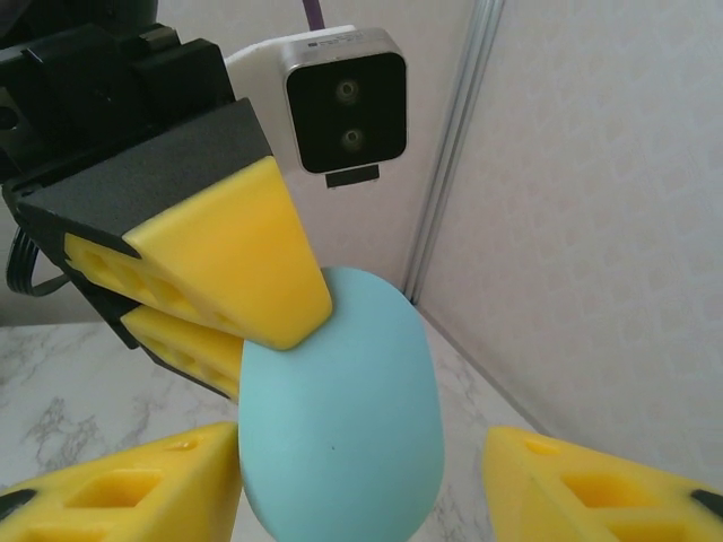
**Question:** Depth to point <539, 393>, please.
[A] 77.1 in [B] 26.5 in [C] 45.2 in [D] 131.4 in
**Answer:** B

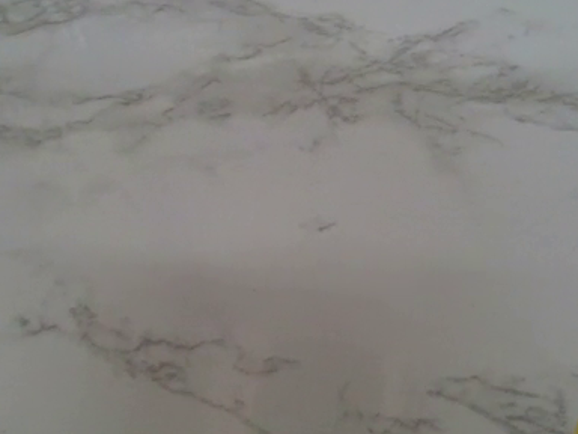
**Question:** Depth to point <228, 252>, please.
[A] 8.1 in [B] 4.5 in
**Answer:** A

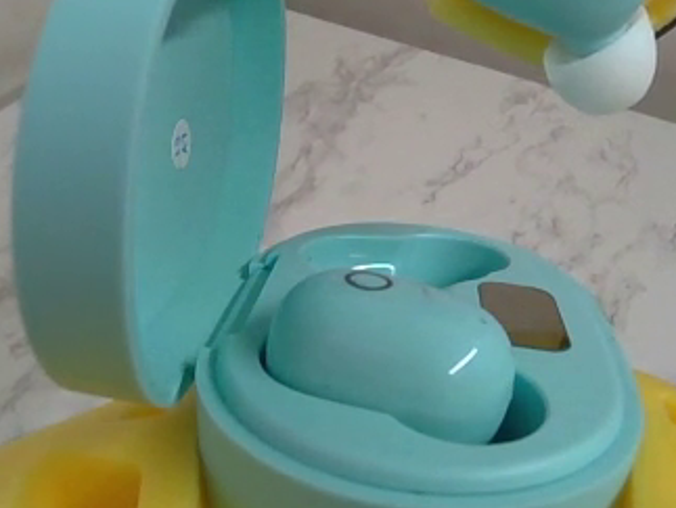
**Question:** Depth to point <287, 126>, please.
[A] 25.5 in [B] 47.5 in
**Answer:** A

